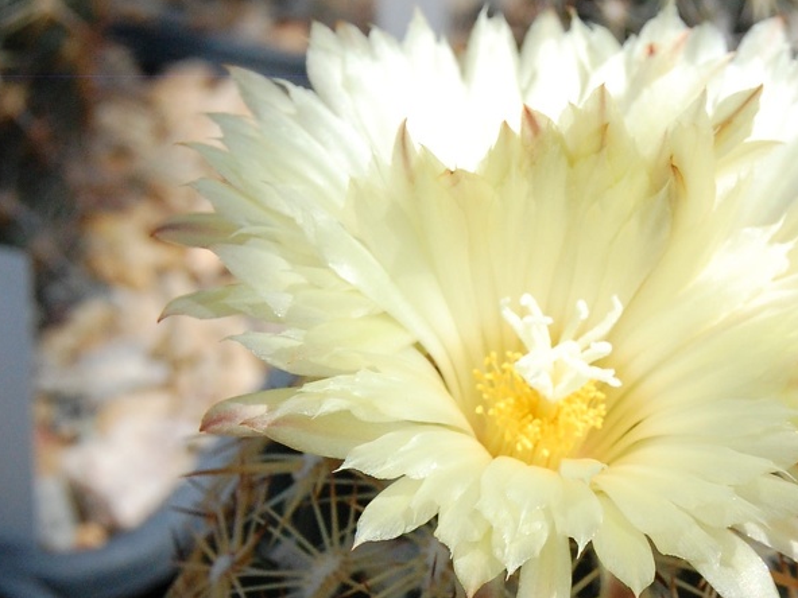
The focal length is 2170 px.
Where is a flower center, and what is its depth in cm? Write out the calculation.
Position in the image: (545, 385)
Endpoints: (512, 457), (584, 302)
Span in the image = sqrt((584 - 512)^2 + (457 - 302)^2) = 171 px
Actual span ≈ 1.2 cm
Distance from the camera = focal length * actual span / span in the image = 2170 * 1.2 / 171 = 15.2 cm
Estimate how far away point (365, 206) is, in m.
0.149
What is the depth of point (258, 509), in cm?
15.9
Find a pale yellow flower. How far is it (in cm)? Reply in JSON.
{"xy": [599, 296], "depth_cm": 15.5}
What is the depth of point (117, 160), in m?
0.303
